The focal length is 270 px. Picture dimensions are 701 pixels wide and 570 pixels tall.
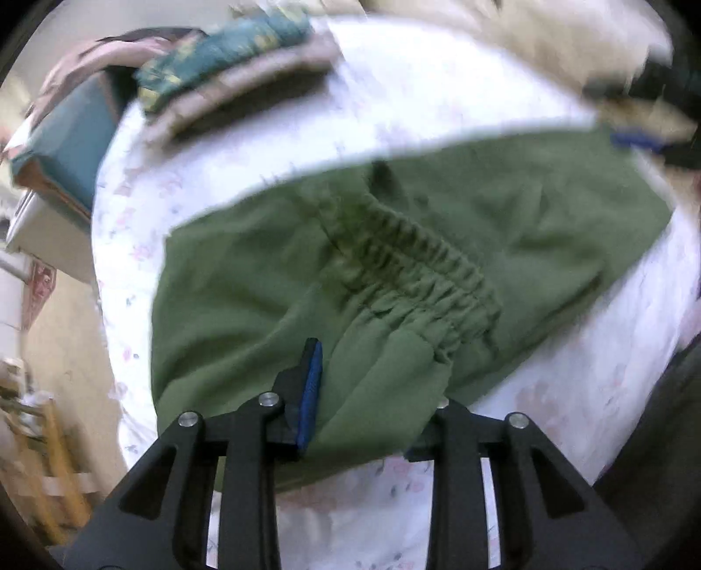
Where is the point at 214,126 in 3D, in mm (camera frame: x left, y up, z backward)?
(216, 244, -334)

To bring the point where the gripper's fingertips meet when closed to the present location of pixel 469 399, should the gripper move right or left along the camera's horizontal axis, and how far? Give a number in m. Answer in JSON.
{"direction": "right", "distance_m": 0.088}

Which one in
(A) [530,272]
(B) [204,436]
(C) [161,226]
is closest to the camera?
(B) [204,436]

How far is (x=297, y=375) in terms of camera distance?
91 mm

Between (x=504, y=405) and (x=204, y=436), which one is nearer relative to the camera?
(x=204, y=436)

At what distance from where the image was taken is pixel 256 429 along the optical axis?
64 millimetres

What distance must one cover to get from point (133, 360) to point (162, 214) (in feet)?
0.617

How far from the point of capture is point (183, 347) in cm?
14.5

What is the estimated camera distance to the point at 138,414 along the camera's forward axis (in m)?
0.184

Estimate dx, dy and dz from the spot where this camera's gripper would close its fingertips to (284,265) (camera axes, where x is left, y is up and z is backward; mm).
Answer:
(42, 45, -36)

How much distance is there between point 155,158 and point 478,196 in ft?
1.560

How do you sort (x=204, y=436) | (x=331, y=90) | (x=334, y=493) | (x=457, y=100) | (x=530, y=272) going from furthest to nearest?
(x=331, y=90), (x=457, y=100), (x=530, y=272), (x=334, y=493), (x=204, y=436)

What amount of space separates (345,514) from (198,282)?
203mm

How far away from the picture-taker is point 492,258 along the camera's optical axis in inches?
8.34

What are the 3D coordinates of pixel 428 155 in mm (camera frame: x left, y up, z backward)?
(-83, 135, -261)

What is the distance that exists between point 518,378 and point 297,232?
0.664ft

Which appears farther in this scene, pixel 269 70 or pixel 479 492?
pixel 269 70

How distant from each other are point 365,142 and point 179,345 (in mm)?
287

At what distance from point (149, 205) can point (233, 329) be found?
0.292 m

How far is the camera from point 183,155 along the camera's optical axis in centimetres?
32.4

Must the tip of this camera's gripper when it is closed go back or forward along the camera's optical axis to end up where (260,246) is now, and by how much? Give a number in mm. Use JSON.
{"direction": "forward", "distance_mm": 39}

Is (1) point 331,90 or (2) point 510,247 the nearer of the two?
(2) point 510,247

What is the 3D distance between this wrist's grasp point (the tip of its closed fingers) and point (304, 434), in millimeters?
65

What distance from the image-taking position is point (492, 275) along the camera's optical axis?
0.668ft

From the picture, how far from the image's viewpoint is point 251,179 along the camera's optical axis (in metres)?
0.287

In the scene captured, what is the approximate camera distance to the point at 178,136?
0.328 meters

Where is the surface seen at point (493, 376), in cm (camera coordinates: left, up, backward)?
(-10.9, -7.3, -17.7)
